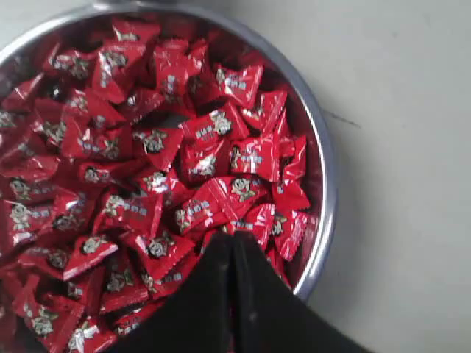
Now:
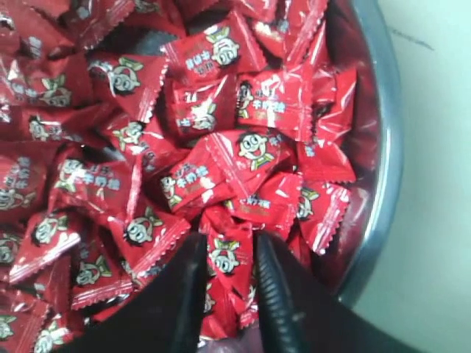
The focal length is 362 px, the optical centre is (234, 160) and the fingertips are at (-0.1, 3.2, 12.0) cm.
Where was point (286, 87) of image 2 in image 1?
[262, 148]
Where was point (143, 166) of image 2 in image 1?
[164, 200]
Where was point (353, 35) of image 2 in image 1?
[302, 116]
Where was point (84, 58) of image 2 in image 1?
[130, 129]
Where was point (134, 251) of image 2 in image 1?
[153, 262]
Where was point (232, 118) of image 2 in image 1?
[227, 168]
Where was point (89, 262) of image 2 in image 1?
[118, 272]
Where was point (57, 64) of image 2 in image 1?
[113, 132]
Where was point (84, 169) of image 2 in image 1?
[123, 200]
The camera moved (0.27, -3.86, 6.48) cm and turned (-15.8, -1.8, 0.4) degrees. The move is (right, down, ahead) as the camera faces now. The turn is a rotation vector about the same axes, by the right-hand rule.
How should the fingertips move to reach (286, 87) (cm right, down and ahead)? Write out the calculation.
Match in image 1: (262, 148)
Lens distortion: small
Corrected for the turn = (262, 148) rotated by (15.8, 1.8, -0.4) degrees = (275, 44)
Shift in y = 44 − 87 = -43 px
Pixels from centre = 44 − 160 = -116 px
Depth = (focal length × move down − pixels from centre × move ahead) / shift = (362 × (-3.86) − (-116) × 6.48) / (-43) = (-1397.32 − (-751.68)) / (-43) = -645.64 / (-43) = 15.0 cm
Right of the camera = (x − centre x) × depth / focal length = (286 − 234) × 15.0 / 362 = 2.2 cm
Down from the camera = (y − centre y) × depth / focal length = (87 − 160) × 15.0 / 362 = -3.0 cm
Offset = (right, down, depth) − fingertips = (2.2, -3.0, 15.0) − (-0.1, 3.2, 12.0) = (2.3, -6.2, 3.0) cm
Would closing now pinch that exact spot? no
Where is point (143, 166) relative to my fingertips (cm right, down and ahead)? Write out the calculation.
Match in image 1: (164, 200)
Lens distortion: small
Corrected for the turn = (164, 200) rotated by (15.8, 1.8, -0.4) degrees = (175, 100)
Shift in y = 100 − 166 = -66 px
Pixels from centre = 100 − 160 = -60 px
Depth = (focal length × move down − pixels from centre × move ahead) / shift = (362 × (-3.86) − (-60) × 6.48) / (-66) = (-1397.32 − (-388.8)) / (-66) = -1008.52 / (-66) = 15.3 cm
Right of the camera = (x − centre x) × depth / focal length = (143 − 234) × 15.3 / 362 = -3.8 cm
Down from the camera = (y − centre y) × depth / focal length = (166 − 160) × 15.3 / 362 = 0.3 cm
Offset = (right, down, depth) − fingertips = (-3.8, 0.3, 15.3) − (-0.1, 3.2, 12.0) = (-3.7, -2.9, 3.3) cm
Would closing now pinch that exact spot? no
